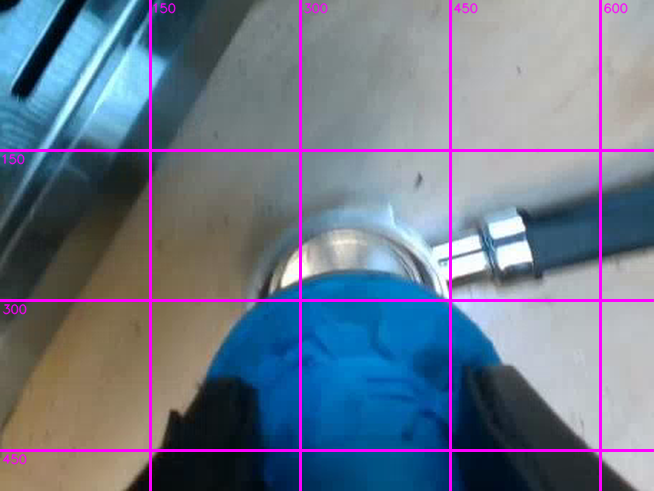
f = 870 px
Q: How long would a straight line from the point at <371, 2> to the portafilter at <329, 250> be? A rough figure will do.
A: 9 centimeters.
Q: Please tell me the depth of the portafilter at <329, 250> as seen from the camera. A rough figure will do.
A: 27 centimeters.
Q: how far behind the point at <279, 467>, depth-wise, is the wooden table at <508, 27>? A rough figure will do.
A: 19 centimeters.
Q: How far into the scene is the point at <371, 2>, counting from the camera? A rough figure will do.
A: 29 centimeters.
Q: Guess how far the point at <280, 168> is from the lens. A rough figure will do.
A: 29 centimeters.
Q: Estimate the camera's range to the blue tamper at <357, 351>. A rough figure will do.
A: 12 centimeters.
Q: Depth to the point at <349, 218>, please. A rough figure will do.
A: 28 centimeters.
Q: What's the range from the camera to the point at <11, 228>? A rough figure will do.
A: 23 centimeters.
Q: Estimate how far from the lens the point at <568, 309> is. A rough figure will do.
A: 29 centimeters.
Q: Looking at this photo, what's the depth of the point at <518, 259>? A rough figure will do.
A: 27 centimeters.
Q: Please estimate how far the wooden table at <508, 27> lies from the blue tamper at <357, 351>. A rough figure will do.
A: 20 centimeters.
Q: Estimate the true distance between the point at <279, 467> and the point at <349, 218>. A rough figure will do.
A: 18 centimeters.
